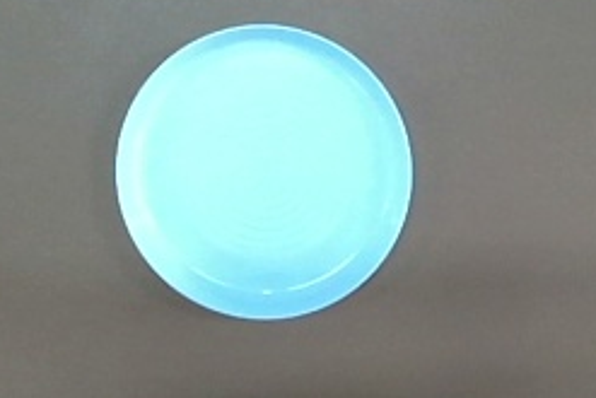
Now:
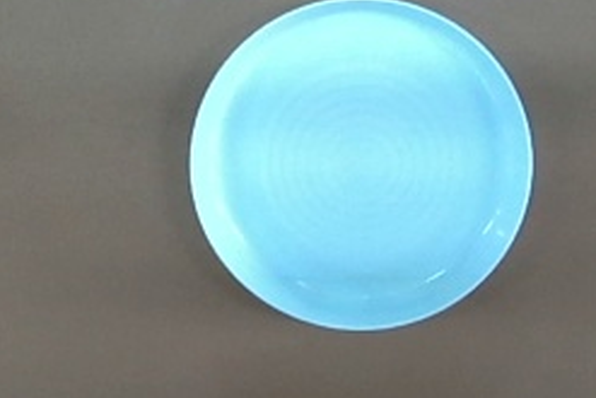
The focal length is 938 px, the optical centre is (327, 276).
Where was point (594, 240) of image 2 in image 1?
[472, 234]
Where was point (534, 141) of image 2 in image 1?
[413, 149]
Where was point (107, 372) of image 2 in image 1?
[43, 375]
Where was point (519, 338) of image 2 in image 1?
[414, 327]
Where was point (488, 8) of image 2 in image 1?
[367, 36]
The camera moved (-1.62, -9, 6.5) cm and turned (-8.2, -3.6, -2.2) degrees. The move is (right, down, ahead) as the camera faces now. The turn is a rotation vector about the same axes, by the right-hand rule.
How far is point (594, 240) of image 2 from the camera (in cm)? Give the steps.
Match in image 1: (472, 234)
Lens distortion: small
With the camera's turn undone = (472, 234) rotated by (8.2, 3.6, 2.2) degrees = (540, 103)
Shift in y = 103 − 240 = -137 px
Pixels from centre = 103 − 276 = -173 px
Depth = (focal length × move down − pixels from centre × move ahead) ÷ shift = (938 × (-9) − (-173) × 6.5) ÷ (-137) = (-8442 − (-1124.5)) ÷ (-137) = -7317.5 ÷ (-137) = 53.4 cm
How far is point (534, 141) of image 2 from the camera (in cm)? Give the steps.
Match in image 1: (413, 149)
Lens distortion: small
With the camera's turn undone = (413, 149) rotated by (8.2, 3.6, 2.2) degrees = (484, 12)
Shift in y = 12 − 141 = -129 px
Pixels from centre = 12 − 276 = -264 px
Depth = (focal length × move down − pixels from centre × move ahead) ÷ shift = (938 × (-9) − (-264) × 6.5) ÷ (-129) = (-8442 − (-1716)) ÷ (-129) = -6726 ÷ (-129) = 52.1 cm
